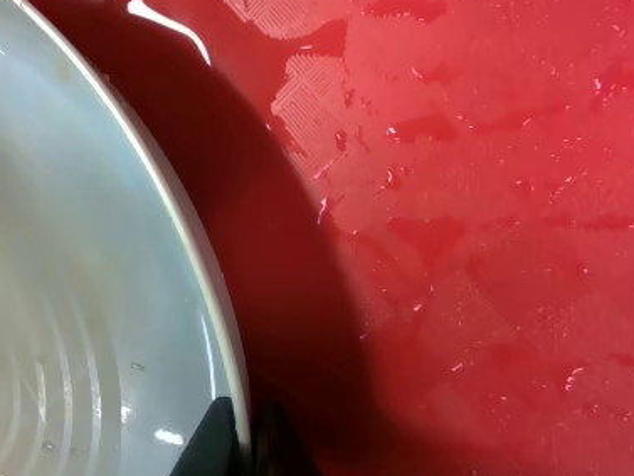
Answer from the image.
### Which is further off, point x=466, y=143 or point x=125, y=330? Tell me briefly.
It's point x=125, y=330.

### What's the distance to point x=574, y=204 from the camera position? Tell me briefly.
I'd estimate 7.9 cm.

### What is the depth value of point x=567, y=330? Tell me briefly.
Estimated at 8.1 cm.

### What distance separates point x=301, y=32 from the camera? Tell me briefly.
8.6 cm.

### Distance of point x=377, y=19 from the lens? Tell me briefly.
Roughly 8.2 cm.

